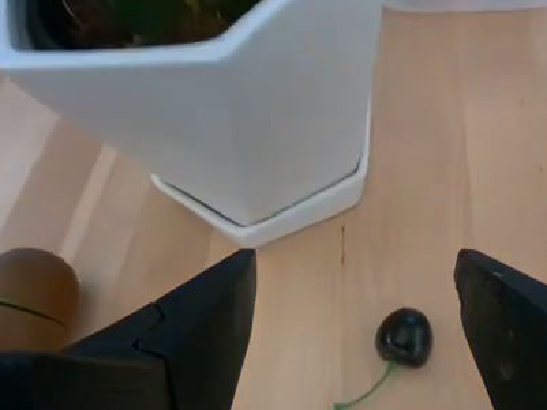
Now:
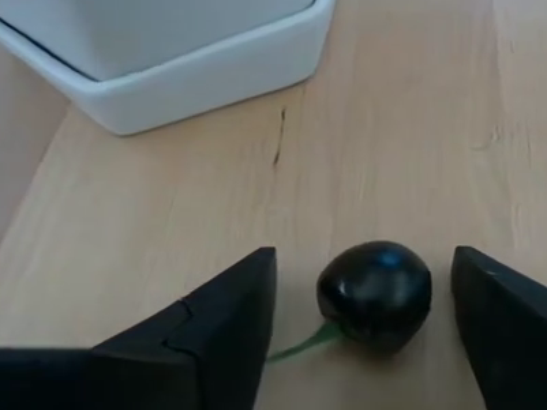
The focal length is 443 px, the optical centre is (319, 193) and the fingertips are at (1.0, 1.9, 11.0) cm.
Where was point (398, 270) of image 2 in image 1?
[416, 325]
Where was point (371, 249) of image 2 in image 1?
[401, 313]
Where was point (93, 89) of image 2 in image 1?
[241, 232]
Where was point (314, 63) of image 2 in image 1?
[359, 195]
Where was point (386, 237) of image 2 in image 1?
[408, 305]
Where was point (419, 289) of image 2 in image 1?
[427, 336]
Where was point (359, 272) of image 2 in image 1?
[396, 328]
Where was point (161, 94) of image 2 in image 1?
[276, 228]
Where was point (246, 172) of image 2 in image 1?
[325, 267]
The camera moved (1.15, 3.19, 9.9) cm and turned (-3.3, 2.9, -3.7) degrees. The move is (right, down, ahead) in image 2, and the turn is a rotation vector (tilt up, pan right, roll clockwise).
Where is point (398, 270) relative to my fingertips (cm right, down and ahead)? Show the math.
In image 1: (416, 325)
Lens distortion: small
Without the rotation = (416, 325) rotated by (3.3, -2.9, 3.7) degrees = (384, 302)
Disparity in y = 302 - 270 = 32 px
Pixels from centre = 302 - 193 = 109 px
Depth = (focal length * move down - pixels from centre * move ahead) / disparity = (443 * 3.19 - 109 * 9.9) / 32 = (1413.17 - 1079.1) / 32 = 334.07 / 32 = 10.4 cm
Right of the camera = (x - centre x) * depth / focal length = (398 - 319) * 10.4 / 443 = 1.9 cm
Down from the camera = (y - centre y) * depth / focal length = (270 - 193) * 10.4 / 443 = 1.8 cm
From the fingertips = (right, down, depth) - fingertips = (1.9, 1.8, 10.4) - (1.0, 1.9, 11.0) = (0.9, -0.1, -0.6) cm
Between the fingers? yes
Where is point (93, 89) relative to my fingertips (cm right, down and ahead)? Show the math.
In image 1: (241, 232)
Lens distortion: small
Without the rotation = (241, 232) rotated by (3.3, -2.9, 3.7) degrees = (216, 201)
Disparity in x = 216 - 93 = 123 px
Pixels from centre = 216 - 319 = -103 px
Depth = (focal length * move right - pixels from centre * move ahead) / disparity = (443 * 1.15 - (-103) * 9.9) / 123 = (509.45 - (-1019.7)) / 123 = 1529.15 / 123 = 12.4 cm
Right of the camera = (x - centre x) * depth / focal length = (93 - 319) * 12.4 / 443 = -6.3 cm
Down from the camera = (y - centre y) * depth / focal length = (89 - 193) * 12.4 / 443 = -2.9 cm
From the fingertips = (right, down, depth) - fingertips = (-6.3, -2.9, 12.4) - (1.0, 1.9, 11.0) = (-7.3, -4.8, 1.4) cm
Between the fingers? no
